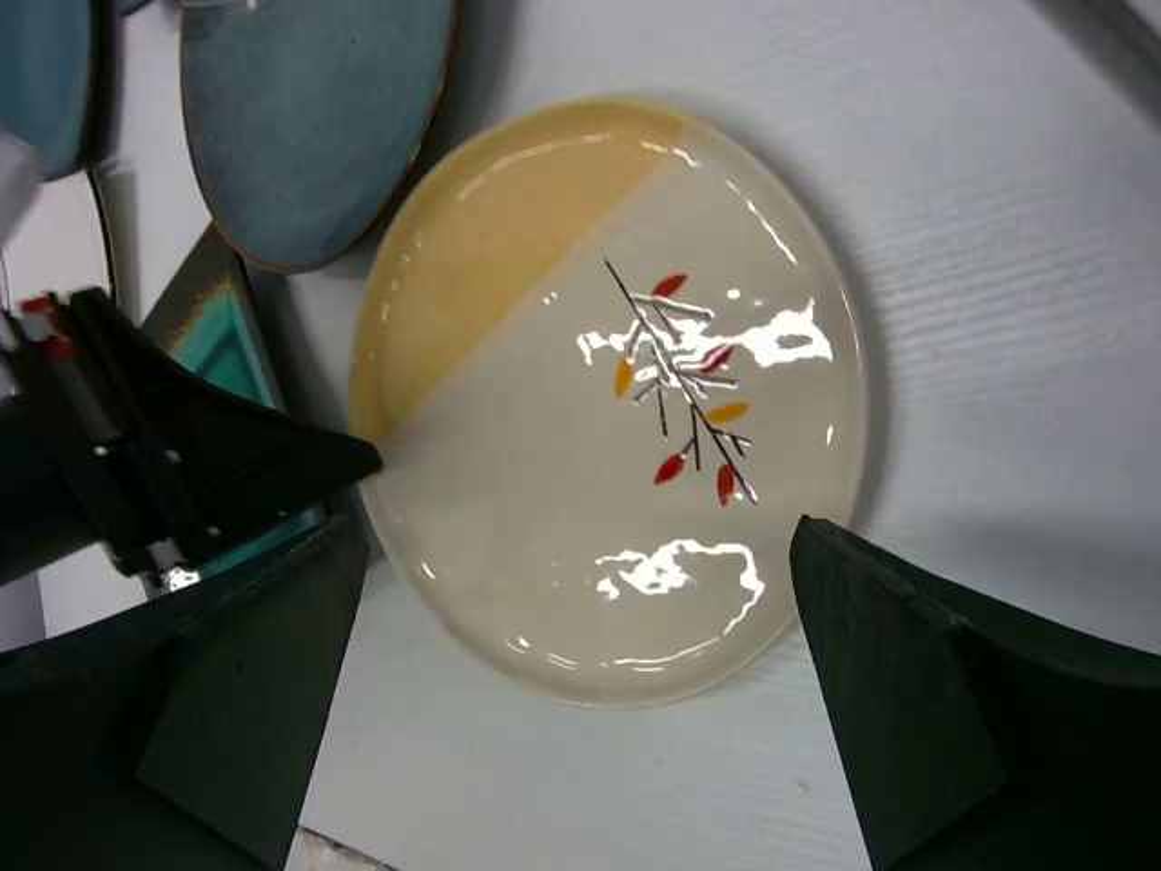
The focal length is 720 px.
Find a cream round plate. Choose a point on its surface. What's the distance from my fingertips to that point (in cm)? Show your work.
Where the fingertips would meet: at (574, 533), depth ~ 14.9 cm
Cream round plate: at (610, 385), depth ~ 25.2 cm
Forward = object depth - fingertip depth = 25.2 - 14.9 = 10.3 cm
Right of the fingertips ~ 1.3 cm
Down from the fingertips ~ -3.7 cm
Straight-line distance = sqrt(forward**2 + right**2 + down**2) = sqrt(10.3**2 + 1.3**2 + (-3.7)**2) = 11.0 cm
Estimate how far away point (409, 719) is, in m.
0.34
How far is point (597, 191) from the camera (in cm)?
24.8
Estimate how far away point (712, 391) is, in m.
0.23
